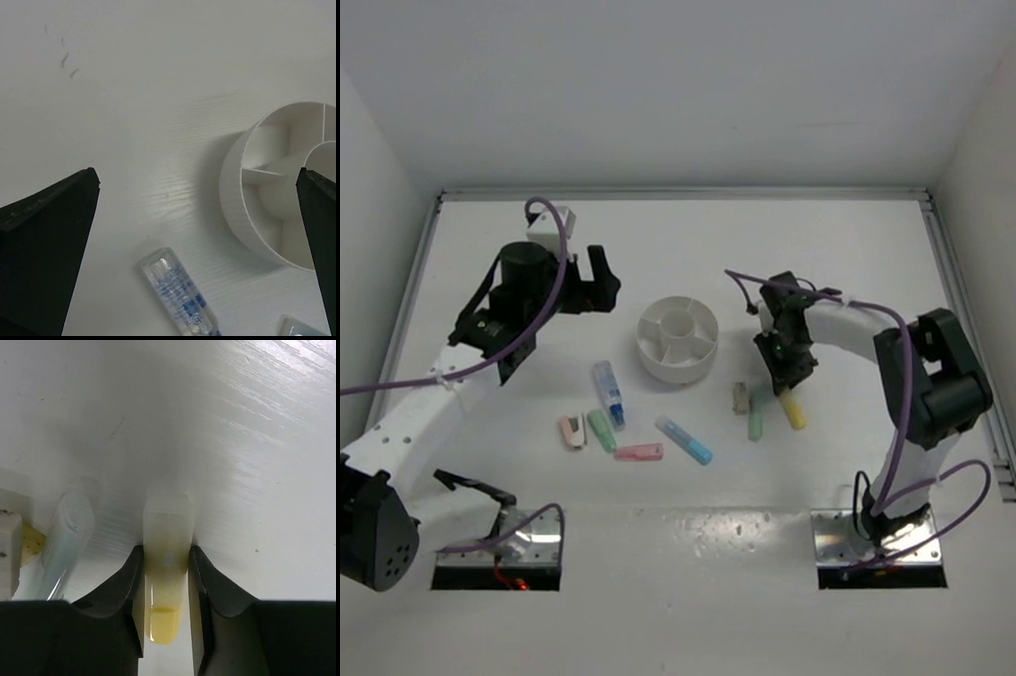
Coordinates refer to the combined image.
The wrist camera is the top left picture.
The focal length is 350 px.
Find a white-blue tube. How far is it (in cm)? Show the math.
Pixel: (180, 299)
Endpoints: (167, 313), (200, 294)
Span in pixels = √((200 - 167)² + (313 - 294)²) = 38 px
Physical span ≈ 3.5 cm
Depth = focal length · physical span / span in pixels = 350 · 3.5 / 38 = 32.2 cm
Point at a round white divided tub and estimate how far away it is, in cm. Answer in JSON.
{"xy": [236, 189], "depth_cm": 29.1}
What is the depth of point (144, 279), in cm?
33.2
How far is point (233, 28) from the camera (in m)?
0.42
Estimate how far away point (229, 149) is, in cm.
38.6
